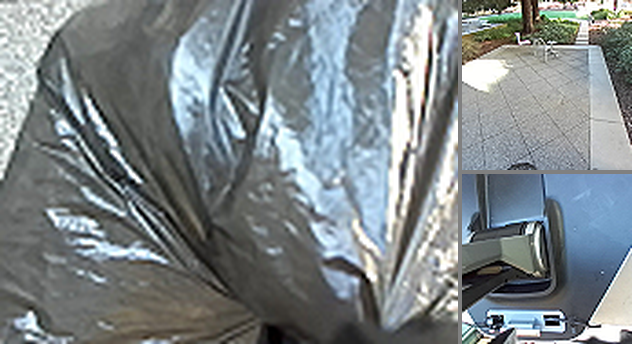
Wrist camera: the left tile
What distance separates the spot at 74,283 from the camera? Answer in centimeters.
Its depth is about 14.3 cm.
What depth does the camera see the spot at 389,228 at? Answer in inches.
It's about 4.5 in away.
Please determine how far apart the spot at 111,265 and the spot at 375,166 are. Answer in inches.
4.4 in
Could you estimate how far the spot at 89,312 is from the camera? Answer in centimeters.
Roughly 14.2 cm from the viewpoint.
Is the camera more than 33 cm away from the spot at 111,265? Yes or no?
no
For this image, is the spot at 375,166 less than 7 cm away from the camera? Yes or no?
no
